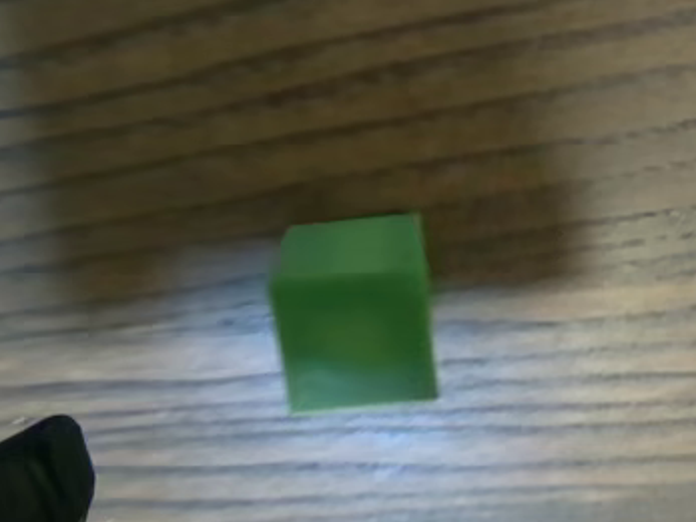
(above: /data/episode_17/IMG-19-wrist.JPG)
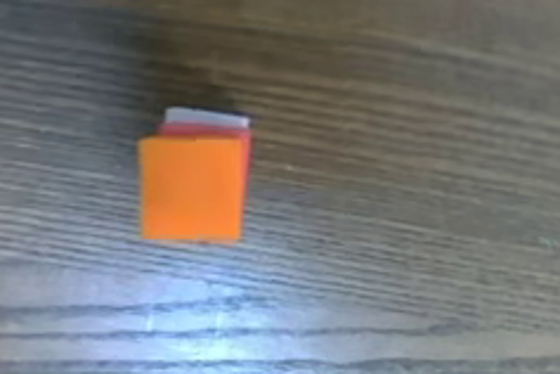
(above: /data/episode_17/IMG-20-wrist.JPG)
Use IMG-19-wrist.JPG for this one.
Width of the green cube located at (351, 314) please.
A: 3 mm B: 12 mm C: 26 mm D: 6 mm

C

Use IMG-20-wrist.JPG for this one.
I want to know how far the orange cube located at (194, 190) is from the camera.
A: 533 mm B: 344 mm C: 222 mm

C

